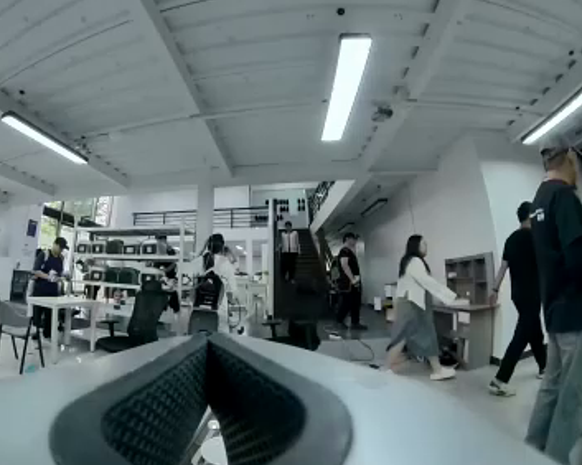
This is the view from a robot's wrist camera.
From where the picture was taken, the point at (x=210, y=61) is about 5.7 feet away.
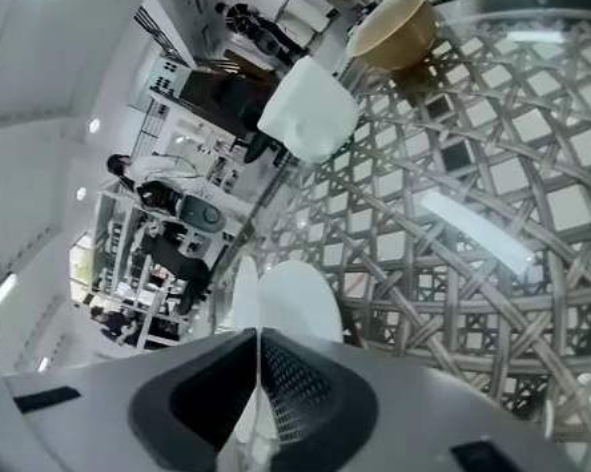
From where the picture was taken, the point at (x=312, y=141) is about 0.7 feet away.
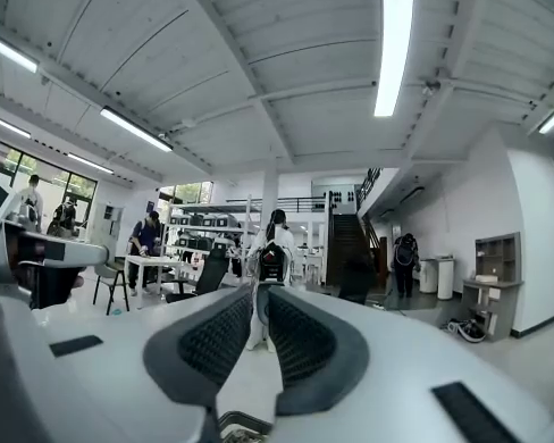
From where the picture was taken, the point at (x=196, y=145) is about 9.4 feet away.
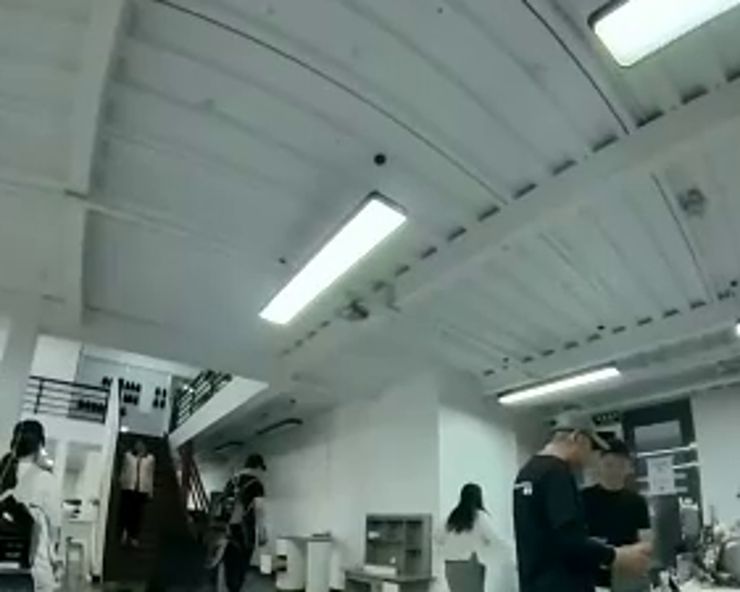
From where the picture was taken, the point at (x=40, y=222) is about 7.2 feet away.
